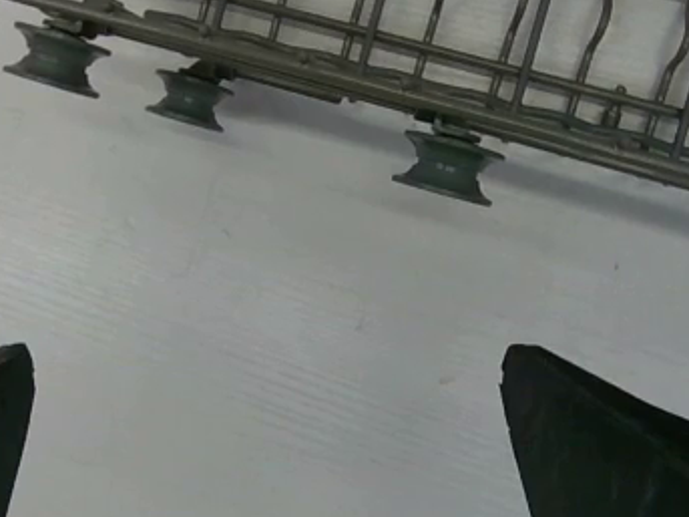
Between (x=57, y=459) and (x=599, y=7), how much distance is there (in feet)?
0.929

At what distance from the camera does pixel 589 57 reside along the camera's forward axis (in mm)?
291

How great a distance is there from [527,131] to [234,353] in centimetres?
16.0

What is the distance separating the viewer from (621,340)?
306mm

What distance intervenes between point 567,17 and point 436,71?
0.164ft

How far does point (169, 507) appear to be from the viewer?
33.1 centimetres

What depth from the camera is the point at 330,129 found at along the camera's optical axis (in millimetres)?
308

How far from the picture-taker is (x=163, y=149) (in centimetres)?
31.5

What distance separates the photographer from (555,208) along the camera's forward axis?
11.94 inches

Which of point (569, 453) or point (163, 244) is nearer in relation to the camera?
point (569, 453)

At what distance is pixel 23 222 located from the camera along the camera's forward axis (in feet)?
1.062

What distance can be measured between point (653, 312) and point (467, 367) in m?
0.071

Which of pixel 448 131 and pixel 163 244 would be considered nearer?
pixel 448 131

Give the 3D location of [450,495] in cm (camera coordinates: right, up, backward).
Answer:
(4.1, -9.4, -31.9)

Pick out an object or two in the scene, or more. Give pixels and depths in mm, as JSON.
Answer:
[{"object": "dish rack", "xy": [314, 79], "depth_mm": 221}]

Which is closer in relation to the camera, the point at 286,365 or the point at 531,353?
the point at 531,353

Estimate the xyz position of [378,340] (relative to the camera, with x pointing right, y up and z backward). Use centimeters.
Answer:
(1.3, -3.2, -31.5)

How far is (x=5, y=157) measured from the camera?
0.322 meters
